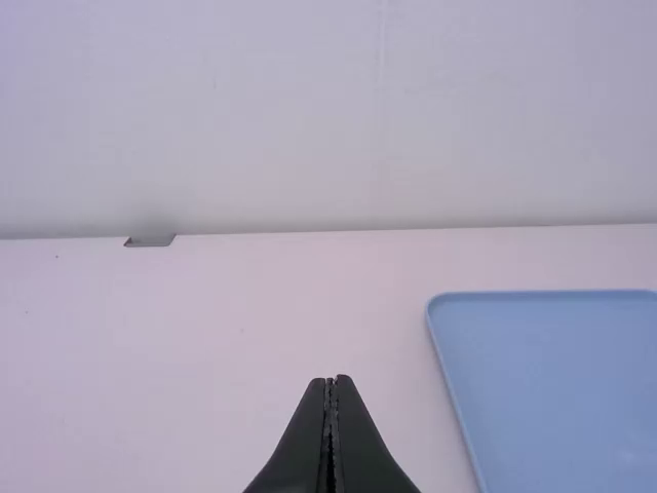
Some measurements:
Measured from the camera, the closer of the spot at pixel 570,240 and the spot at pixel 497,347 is the spot at pixel 497,347.
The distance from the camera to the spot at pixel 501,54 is 48.7 cm.
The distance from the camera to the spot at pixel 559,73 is 49.9 cm.
